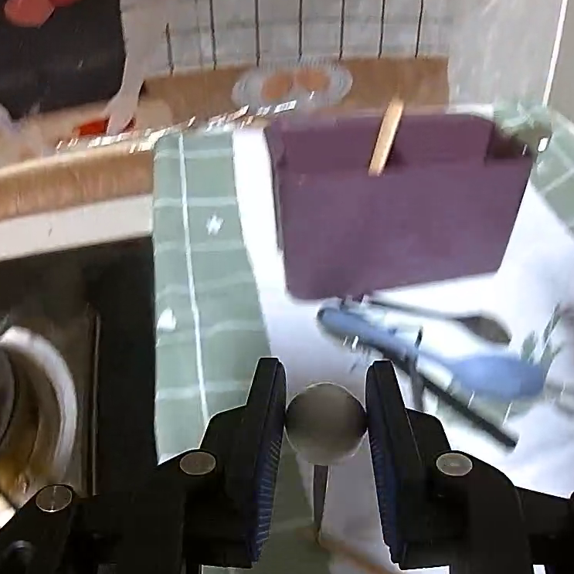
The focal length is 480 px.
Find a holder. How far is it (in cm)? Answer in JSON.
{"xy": [396, 217], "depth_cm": 31.7}
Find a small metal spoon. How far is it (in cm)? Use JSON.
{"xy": [324, 418], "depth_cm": 10.9}
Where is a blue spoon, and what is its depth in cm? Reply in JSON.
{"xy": [469, 369], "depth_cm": 30.3}
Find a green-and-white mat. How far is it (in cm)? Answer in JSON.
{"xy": [195, 310], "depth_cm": 33.5}
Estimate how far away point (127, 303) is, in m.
0.34
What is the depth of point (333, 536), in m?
0.22
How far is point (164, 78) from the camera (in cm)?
40.4
